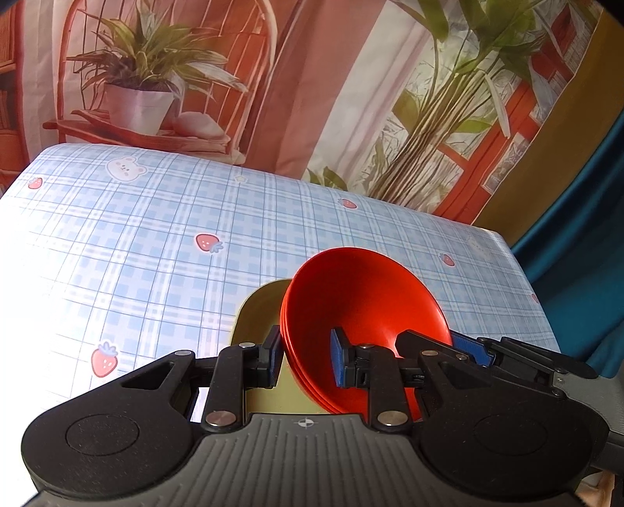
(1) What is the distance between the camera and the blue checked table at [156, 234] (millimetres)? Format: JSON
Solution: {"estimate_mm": 263}
